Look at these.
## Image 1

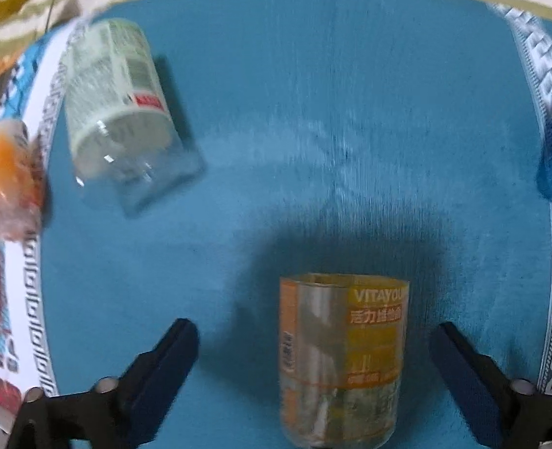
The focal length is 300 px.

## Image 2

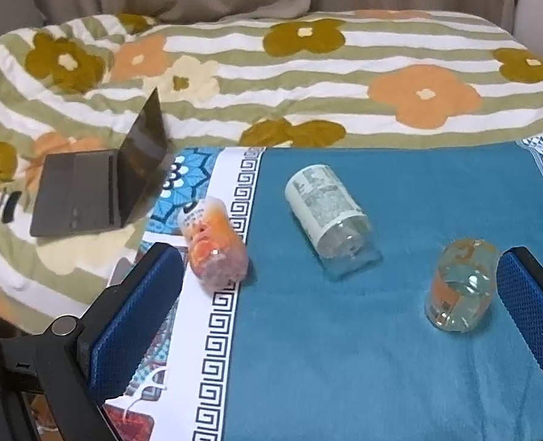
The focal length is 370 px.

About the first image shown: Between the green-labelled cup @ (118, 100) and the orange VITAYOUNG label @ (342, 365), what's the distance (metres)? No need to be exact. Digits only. 0.16
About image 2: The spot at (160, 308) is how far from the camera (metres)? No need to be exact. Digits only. 0.11
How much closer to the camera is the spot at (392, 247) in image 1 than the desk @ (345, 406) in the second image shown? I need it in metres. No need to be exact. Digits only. 0.13
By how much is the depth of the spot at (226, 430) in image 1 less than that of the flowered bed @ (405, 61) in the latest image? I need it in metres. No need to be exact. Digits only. 0.79
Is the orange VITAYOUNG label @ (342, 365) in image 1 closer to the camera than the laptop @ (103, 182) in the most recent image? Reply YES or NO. YES
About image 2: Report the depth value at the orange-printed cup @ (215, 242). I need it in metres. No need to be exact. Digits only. 0.36
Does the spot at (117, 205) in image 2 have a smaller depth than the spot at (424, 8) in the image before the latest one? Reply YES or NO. NO
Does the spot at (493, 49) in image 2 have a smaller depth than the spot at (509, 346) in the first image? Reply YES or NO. NO
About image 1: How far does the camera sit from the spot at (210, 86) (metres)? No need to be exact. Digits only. 0.19
